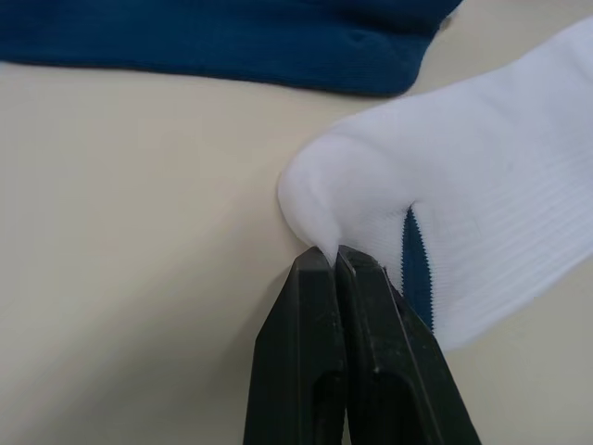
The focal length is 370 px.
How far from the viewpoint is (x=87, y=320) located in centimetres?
9.0

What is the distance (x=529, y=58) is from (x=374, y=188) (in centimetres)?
12.6

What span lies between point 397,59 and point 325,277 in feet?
0.379

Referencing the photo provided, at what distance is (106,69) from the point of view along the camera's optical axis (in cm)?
13.6

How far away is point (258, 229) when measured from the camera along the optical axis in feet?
0.341

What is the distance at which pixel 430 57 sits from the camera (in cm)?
16.5

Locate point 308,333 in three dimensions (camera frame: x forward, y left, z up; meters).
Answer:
(0.061, -0.002, -0.018)

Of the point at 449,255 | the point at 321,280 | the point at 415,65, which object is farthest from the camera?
the point at 415,65

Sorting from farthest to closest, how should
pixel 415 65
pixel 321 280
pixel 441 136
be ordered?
1. pixel 415 65
2. pixel 441 136
3. pixel 321 280

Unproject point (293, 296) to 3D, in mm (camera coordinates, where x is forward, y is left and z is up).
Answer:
(71, 0, -14)

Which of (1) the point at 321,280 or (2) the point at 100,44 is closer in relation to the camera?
(1) the point at 321,280

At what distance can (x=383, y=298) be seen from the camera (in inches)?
2.69

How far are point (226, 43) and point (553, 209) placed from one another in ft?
0.432

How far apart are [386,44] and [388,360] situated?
139 mm

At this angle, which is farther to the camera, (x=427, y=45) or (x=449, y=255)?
(x=427, y=45)

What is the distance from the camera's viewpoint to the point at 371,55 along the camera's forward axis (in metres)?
0.148

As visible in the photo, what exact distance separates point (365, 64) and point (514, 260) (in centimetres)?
9.0

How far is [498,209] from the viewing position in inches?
4.53

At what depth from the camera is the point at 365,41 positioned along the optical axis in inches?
5.95

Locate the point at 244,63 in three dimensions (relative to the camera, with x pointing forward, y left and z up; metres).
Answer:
(0.138, 0.019, 0.060)

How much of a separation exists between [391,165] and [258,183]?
40mm

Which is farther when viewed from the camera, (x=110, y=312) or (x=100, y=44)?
(x=100, y=44)

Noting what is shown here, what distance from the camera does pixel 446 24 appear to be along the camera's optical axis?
0.182 meters
